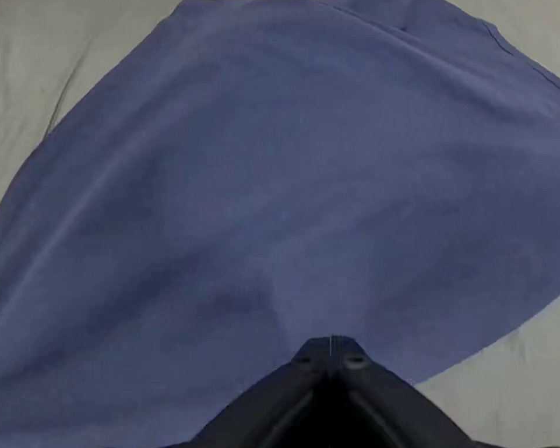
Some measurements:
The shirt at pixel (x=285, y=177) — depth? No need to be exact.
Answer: 20cm
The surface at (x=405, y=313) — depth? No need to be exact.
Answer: 16cm
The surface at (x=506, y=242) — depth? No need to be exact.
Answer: 17cm
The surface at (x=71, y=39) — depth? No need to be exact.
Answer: 29cm
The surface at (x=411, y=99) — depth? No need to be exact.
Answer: 22cm
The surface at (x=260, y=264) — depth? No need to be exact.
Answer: 18cm
